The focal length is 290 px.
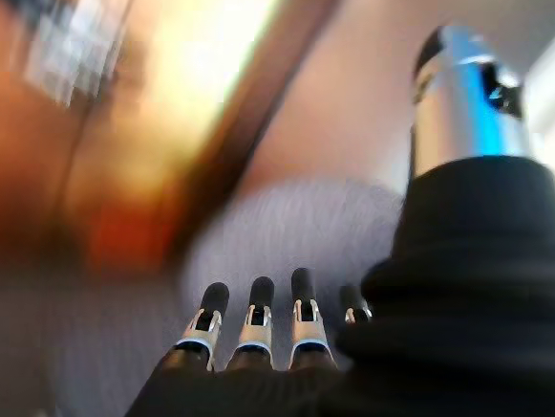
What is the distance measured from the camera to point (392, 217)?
2.472 ft

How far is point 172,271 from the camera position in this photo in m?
1.290

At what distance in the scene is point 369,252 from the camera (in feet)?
2.416

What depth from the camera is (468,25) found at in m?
0.827

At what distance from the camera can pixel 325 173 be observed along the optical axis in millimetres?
1059

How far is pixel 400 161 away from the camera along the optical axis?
89.7 centimetres
